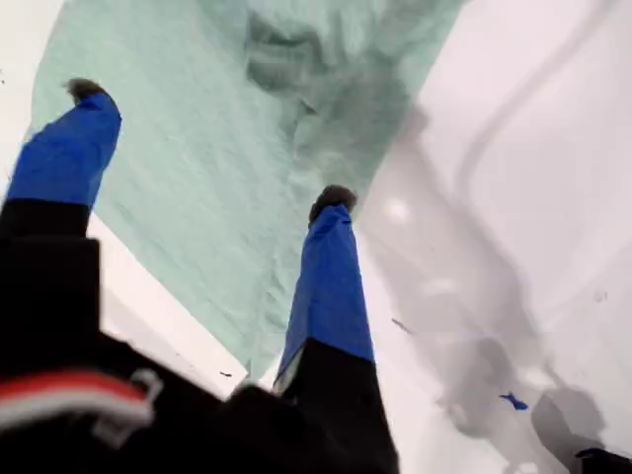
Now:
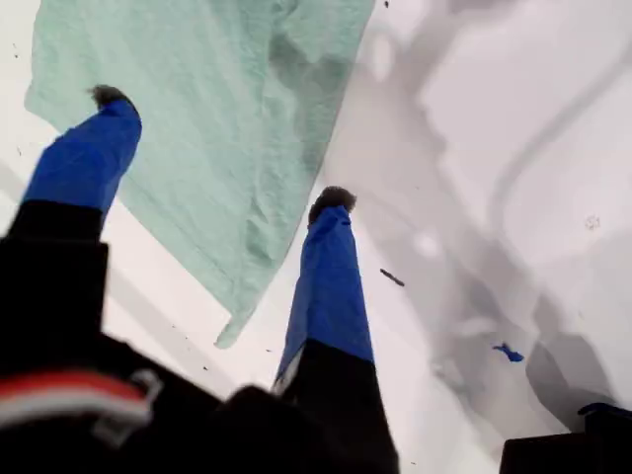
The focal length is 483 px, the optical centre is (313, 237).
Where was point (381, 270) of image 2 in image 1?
[393, 319]
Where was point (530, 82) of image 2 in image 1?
[546, 167]
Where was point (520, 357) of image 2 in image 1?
[525, 406]
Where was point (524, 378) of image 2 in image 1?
[529, 424]
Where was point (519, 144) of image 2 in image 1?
[533, 221]
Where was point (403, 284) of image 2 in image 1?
[414, 333]
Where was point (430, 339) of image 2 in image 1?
[438, 383]
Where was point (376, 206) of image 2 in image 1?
[390, 262]
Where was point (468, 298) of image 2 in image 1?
[478, 350]
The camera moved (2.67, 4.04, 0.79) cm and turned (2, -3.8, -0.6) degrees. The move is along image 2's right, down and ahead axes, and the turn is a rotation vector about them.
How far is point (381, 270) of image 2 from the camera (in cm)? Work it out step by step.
Same point in image 1: (393, 319)
Lens distortion: small
Without the rotation = (393, 319) rotated by (-2, 3.8, 0.6) degrees = (426, 339)
Parallax in y = 339 - 270 = 69 px
Pixels from centre = 339 - 237 = 102 px
Depth = (focal length * move down - pixels from centre * move ahead) / parallax = (483 * 4.04 - 102 * 0.79) / 69 = (1951.32 - 80.58) / 69 = 1870.74 / 69 = 27.1 cm
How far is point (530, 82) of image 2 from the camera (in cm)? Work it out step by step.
Same point in image 1: (546, 167)
Lens distortion: small
Without the rotation = (546, 167) rotated by (-2, 3.8, 0.6) degrees = (586, 185)
Parallax in y = 185 - 82 = 103 px
Pixels from centre = 185 - 237 = -52 px
Depth = (focal length * move down - pixels from centre * move ahead) / parallax = (483 * 4.04 - (-52) * 0.79) / 103 = (1951.32 - (-41.08)) / 103 = 1992.4 / 103 = 19.3 cm
